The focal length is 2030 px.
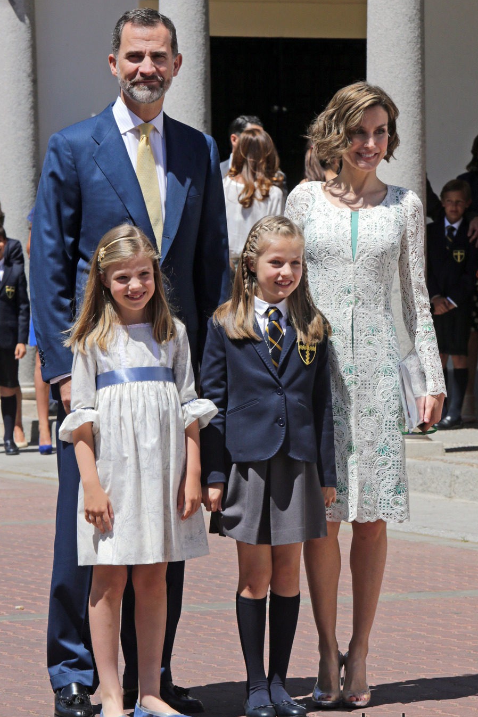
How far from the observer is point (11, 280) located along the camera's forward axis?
1598 centimetres

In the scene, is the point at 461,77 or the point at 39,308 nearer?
the point at 39,308

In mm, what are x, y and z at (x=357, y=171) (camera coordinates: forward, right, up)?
(6808, 396, 627)

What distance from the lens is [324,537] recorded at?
6527 millimetres

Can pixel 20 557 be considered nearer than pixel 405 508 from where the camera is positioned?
No

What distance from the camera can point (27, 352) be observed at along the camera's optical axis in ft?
56.7

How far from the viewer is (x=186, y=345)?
252 inches

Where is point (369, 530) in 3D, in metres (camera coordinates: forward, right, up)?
(6.77, 0.44, -0.57)

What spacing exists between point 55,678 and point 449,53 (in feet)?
46.0

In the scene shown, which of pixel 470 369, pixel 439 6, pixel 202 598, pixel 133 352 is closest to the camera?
pixel 133 352

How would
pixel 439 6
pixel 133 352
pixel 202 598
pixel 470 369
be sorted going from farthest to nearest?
1. pixel 439 6
2. pixel 470 369
3. pixel 202 598
4. pixel 133 352

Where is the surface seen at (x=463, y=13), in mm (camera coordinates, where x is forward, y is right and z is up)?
(19536, 2159, 3311)

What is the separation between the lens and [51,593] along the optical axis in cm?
647

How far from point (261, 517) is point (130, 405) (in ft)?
1.80

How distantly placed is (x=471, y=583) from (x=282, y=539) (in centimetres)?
338

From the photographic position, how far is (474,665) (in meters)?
7.45

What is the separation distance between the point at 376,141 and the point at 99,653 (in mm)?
1911

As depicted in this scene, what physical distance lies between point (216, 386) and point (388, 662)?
1640 millimetres

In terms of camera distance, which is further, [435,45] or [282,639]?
[435,45]

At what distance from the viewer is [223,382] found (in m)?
6.44

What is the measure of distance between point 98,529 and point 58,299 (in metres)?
0.74

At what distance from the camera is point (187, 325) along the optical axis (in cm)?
661

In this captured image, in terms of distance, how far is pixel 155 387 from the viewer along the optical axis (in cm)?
623
